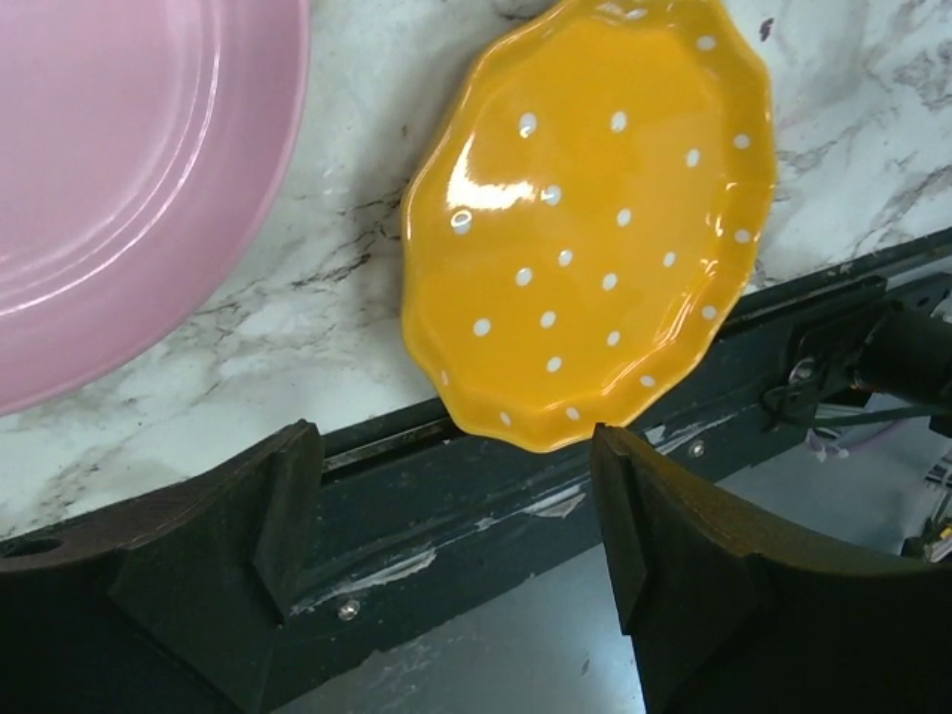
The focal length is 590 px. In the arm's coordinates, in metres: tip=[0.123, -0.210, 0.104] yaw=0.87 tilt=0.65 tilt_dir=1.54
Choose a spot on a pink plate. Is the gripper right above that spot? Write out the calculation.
Pink plate: at (150, 112)
Where the gripper would land: (334, 314)
Error right in the image ≈ -0.047 m
Error up in the image ≈ 0.074 m
Image right, in the arm's axes = (cos(yaw), sin(yaw)) = (cos(0.87), sin(0.87)) = (0.645, 0.764)
Image up, in the arm's axes = (-sin(yaw), cos(yaw)) = (-0.764, 0.645)
Move = error right · image right + error up · image up = -0.047 · (0.645, 0.764) + 0.074 · (-0.764, 0.645) = (-0.087, 0.012) m
Target = tip + move = (0.123, -0.210) + (-0.087, 0.012) = (0.036, -0.198) m
Length of the move = √((-0.087)² + 0.012²) = 0.088 m
Lined up (within 0.02 m)? 0.088 ≥ 0.02, so no
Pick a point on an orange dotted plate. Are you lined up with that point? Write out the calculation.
Orange dotted plate: at (586, 204)
Where the gripper would land: (334, 314)
Error right in the image ≈ 0.108 m
Error up in the image ≈ 0.031 m
Image right, in the arm's axes = (cos(yaw), sin(yaw)) = (cos(0.87), sin(0.87)) = (0.645, 0.764)
Image up, in the arm's axes = (-sin(yaw), cos(yaw)) = (-0.764, 0.645)
Move = error right · image right + error up · image up = 0.108 · (0.645, 0.764) + 0.031 · (-0.764, 0.645) = (0.046, 0.103) m
Target = tip + move = (0.123, -0.210) + (0.046, 0.103) = (0.169, -0.107) m
Length of the move = √(0.046² + 0.103²) = 0.113 m
Lined up (within 0.02 m)? 0.113 ≥ 0.02, so no
